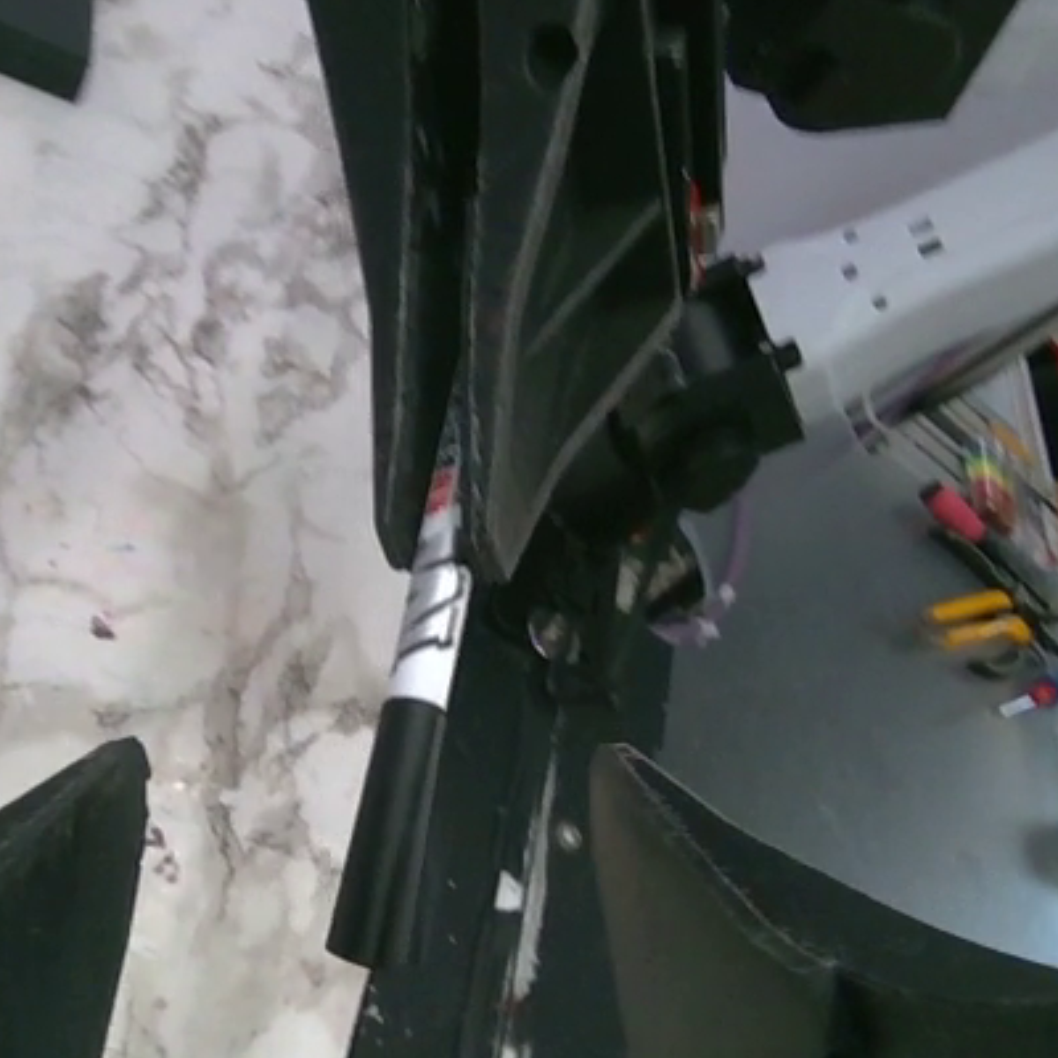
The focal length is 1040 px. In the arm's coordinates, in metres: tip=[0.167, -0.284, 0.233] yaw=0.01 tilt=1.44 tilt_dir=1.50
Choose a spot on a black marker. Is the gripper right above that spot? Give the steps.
Black marker: at (371, 929)
Where the gripper would land: (12, 1023)
Offset right in the image ≈ 0.009 m
Offset up in the image ≈ -0.019 m (measured parallel to the ground, though from here the point appears above the landing spot)
Image right, in the arm's axes = (cos(yaw), sin(yaw)) = (cos(0.01), sin(0.01)) = (1.000, 0.010)
Image up, in the arm's axes = (-sin(yaw), cos(yaw)) = (-0.010, 1.000)
Move = offset right × image right + offset up × image up = 0.009 × (1.000, 0.010) + (-0.019) × (-0.010, 1.000) = (0.009, -0.019) m
Target = tip + move = (0.167, -0.284) + (0.009, -0.019) = (0.176, -0.303) m
Length of the move = √(0.009² + (-0.019)²) = 0.021 m
Lined up (within 0.02 m)? 0.021 ≥ 0.02, so no
